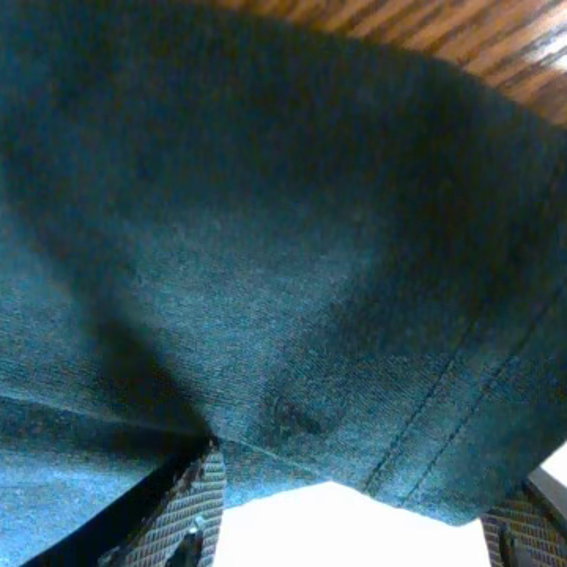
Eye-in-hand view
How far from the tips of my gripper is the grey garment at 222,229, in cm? 5.4
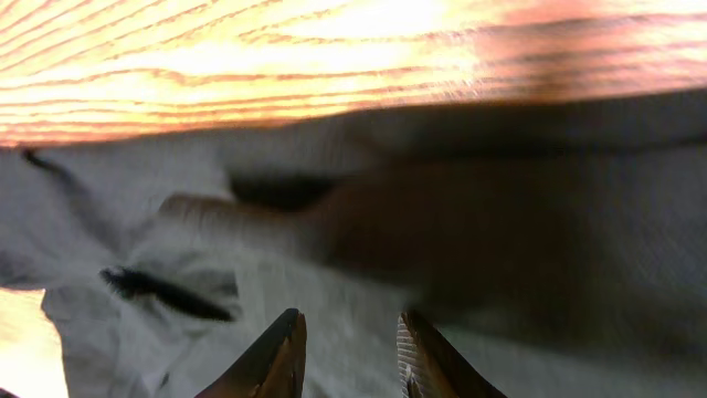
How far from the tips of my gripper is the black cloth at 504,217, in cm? 5.8
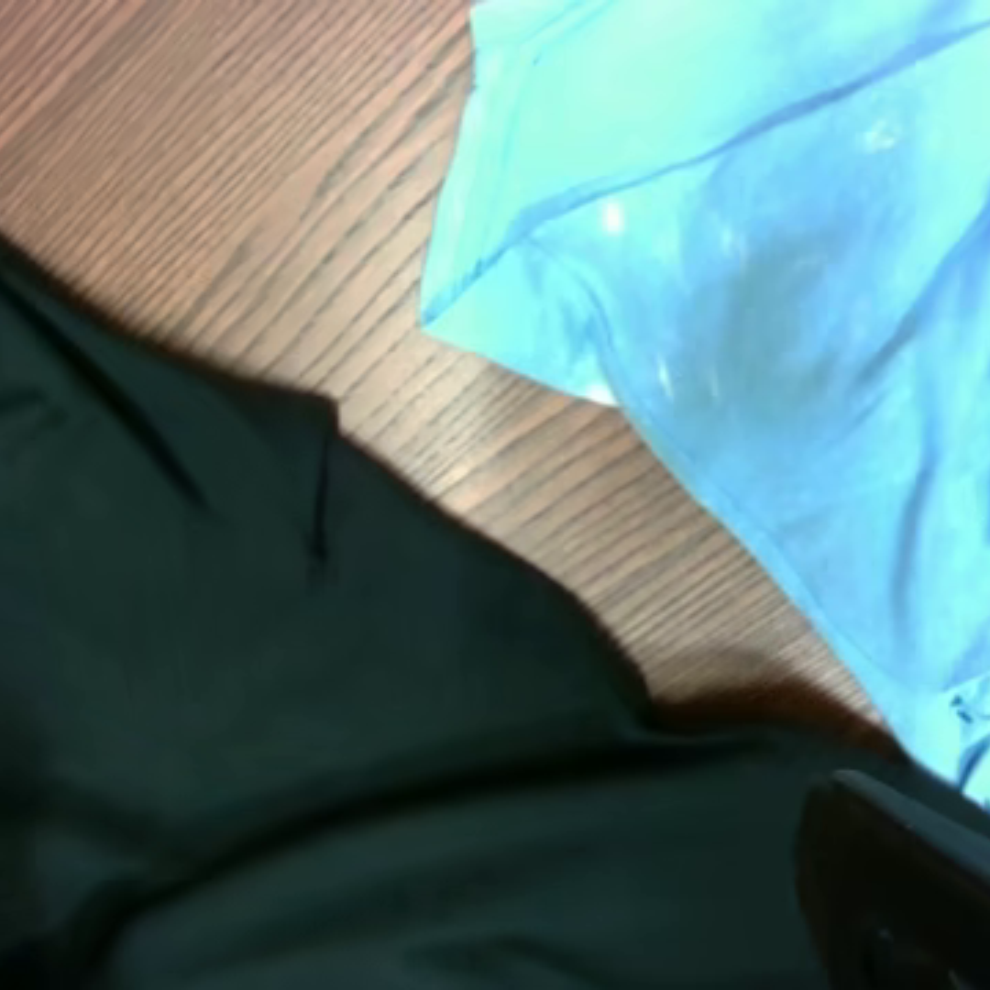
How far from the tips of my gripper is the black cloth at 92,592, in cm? 32.1
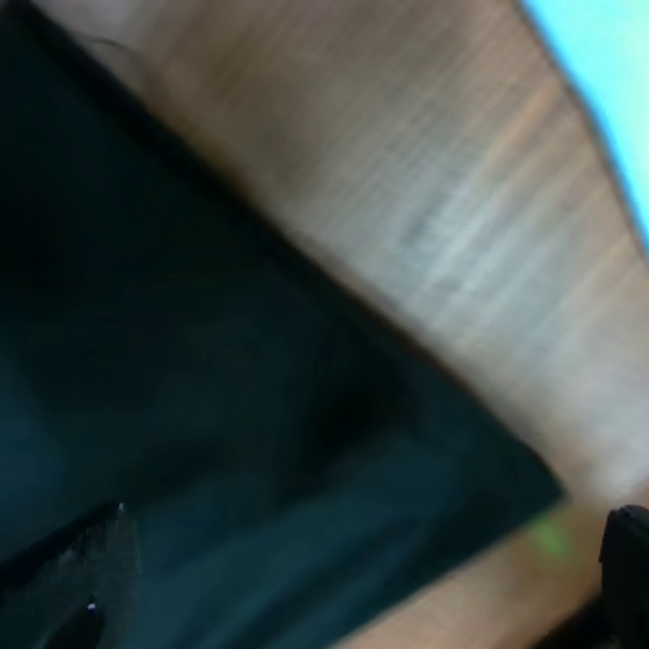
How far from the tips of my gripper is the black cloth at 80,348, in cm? 9.0
